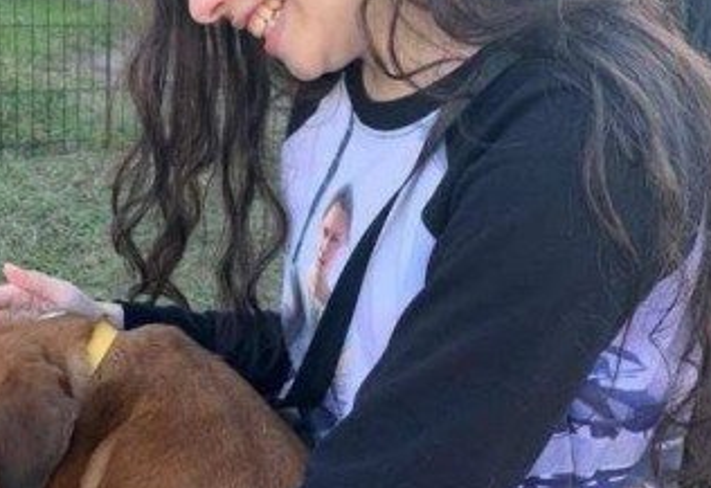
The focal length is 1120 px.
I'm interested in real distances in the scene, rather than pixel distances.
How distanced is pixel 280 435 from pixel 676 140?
751mm

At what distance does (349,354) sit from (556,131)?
0.43 m

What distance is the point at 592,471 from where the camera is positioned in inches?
49.7

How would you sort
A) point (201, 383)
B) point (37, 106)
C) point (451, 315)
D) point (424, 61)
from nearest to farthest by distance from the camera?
1. point (451, 315)
2. point (424, 61)
3. point (201, 383)
4. point (37, 106)

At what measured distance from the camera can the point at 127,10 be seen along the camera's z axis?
1.88 m

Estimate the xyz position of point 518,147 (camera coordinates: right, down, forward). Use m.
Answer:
(0.15, -0.09, 1.09)

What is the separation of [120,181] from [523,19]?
92 centimetres

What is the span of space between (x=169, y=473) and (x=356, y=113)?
596 mm

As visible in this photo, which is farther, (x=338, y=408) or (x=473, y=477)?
(x=338, y=408)

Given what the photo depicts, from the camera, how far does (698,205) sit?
117cm

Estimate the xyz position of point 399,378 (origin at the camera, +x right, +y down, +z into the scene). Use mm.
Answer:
(41, 128, 1082)

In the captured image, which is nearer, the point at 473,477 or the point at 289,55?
the point at 473,477

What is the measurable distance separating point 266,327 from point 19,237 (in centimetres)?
154

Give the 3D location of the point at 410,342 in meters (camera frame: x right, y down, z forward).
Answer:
(0.05, 0.09, 1.09)

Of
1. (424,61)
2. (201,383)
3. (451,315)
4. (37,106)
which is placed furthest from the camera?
(37,106)

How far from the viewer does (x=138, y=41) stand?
1.77 meters

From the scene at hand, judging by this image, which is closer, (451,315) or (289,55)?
(451,315)

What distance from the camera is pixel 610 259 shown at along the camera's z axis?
107cm

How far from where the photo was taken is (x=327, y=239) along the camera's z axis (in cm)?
145

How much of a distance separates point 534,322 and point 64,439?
99cm

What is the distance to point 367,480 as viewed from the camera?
1.07m

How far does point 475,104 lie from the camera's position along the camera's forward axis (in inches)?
46.6

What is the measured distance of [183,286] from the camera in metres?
2.83
